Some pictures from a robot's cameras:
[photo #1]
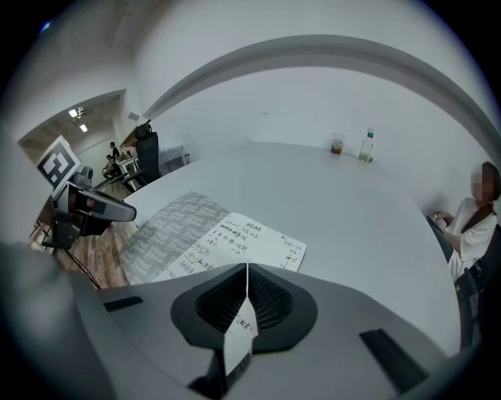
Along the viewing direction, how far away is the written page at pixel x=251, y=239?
around 7.2 inches
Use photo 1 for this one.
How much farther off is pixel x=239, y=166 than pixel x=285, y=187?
around 5.7 inches
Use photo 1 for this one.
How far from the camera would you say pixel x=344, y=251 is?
around 5.7 inches
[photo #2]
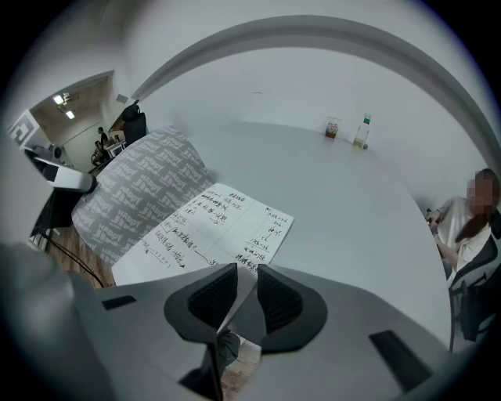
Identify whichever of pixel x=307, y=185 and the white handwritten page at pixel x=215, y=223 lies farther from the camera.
pixel x=307, y=185
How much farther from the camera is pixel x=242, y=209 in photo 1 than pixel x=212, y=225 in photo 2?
3.6 inches
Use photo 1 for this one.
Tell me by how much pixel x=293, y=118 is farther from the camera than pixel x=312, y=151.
around 3.7 inches
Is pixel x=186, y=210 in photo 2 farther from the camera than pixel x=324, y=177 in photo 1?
no
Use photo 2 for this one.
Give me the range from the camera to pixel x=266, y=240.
around 5.3 inches
